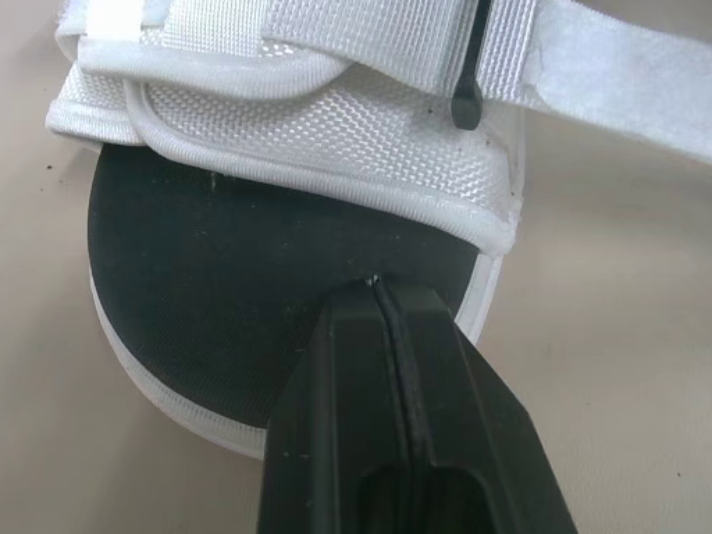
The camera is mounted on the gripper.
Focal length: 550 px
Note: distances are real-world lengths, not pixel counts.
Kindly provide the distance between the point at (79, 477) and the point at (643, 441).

10.6cm

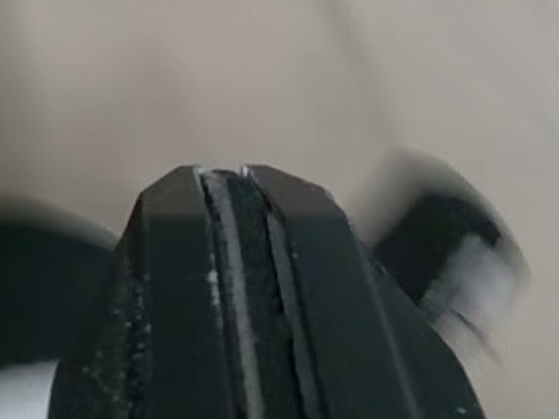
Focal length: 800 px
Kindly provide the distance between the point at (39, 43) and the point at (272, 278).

16.7cm

